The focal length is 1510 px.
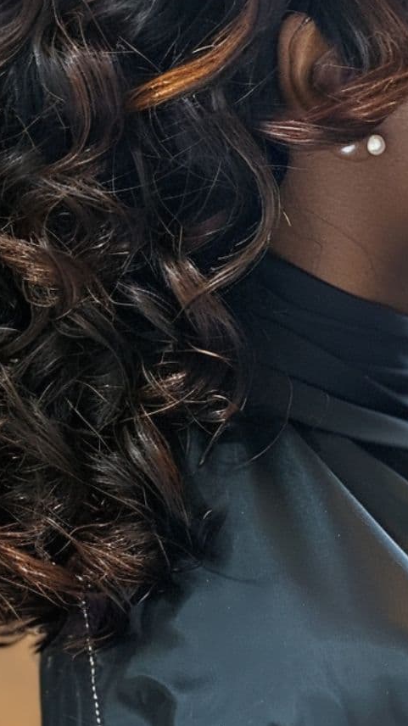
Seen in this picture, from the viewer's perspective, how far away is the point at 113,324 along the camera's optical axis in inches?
25.5

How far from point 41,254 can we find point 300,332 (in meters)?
0.13

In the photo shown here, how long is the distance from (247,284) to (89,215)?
0.09 meters

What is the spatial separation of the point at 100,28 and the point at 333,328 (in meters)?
0.18

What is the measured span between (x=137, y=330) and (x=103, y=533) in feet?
0.29

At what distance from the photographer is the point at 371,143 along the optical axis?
65 centimetres

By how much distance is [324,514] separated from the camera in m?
0.66

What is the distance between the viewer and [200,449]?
2.24 feet

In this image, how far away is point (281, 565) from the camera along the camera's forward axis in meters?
0.64

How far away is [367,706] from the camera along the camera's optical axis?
1.99ft

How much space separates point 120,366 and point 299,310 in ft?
0.31

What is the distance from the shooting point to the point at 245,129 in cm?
63

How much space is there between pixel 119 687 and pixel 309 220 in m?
0.22

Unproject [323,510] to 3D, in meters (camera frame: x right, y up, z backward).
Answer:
(0.05, -0.06, -0.66)

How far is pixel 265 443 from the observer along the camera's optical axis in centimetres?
68

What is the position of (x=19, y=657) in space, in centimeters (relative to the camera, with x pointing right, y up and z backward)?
(-27, -44, -235)

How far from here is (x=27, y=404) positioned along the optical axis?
664 millimetres

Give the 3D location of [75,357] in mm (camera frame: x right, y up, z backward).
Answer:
(-56, 3, -668)
